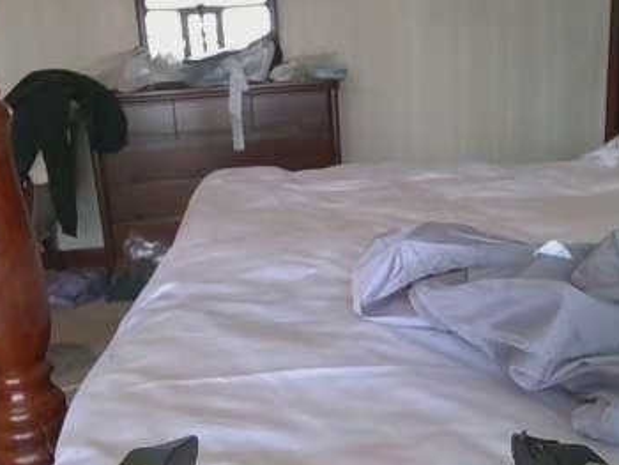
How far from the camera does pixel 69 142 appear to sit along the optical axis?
9.825 feet

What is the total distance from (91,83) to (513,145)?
2.28 m

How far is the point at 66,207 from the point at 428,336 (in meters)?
2.68

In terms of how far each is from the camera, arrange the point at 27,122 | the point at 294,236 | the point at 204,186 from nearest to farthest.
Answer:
1. the point at 294,236
2. the point at 204,186
3. the point at 27,122

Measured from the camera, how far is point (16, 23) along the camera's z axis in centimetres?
360.7

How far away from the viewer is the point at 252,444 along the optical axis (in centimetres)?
40.3

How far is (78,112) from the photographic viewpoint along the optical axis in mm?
3131

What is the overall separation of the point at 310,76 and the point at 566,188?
2.09 metres

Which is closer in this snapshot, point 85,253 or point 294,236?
point 294,236

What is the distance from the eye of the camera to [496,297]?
0.48 meters

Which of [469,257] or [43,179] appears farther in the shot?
[43,179]

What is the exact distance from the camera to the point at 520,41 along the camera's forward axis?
3869mm

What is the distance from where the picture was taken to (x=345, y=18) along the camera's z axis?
3767 millimetres

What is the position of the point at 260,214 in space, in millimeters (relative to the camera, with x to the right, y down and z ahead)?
(-84, -29, 1227)

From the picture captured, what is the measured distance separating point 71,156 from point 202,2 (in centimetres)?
115.3

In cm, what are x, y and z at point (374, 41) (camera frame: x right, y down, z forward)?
(34.7, -101.0, 380.2)

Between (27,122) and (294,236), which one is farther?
(27,122)

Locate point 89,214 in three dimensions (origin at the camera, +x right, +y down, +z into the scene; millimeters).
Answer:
(-1087, -82, 3478)

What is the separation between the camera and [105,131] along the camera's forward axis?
3.19m

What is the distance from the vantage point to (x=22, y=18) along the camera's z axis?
11.824 feet

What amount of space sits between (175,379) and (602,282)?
0.32 m

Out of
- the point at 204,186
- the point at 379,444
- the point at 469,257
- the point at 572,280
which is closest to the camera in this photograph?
the point at 379,444

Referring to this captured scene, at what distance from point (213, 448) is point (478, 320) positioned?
0.690ft
